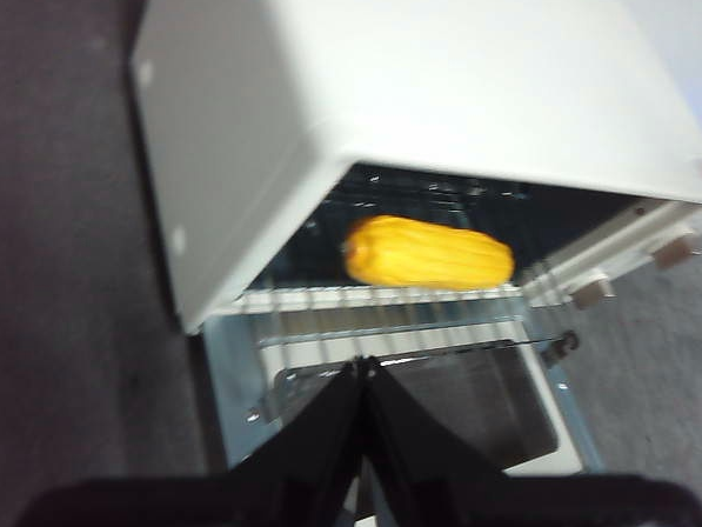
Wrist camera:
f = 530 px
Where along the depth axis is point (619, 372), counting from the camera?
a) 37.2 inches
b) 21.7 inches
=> b
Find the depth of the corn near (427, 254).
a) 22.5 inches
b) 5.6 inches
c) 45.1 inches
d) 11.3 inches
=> d
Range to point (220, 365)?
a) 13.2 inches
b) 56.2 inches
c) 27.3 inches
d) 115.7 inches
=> a
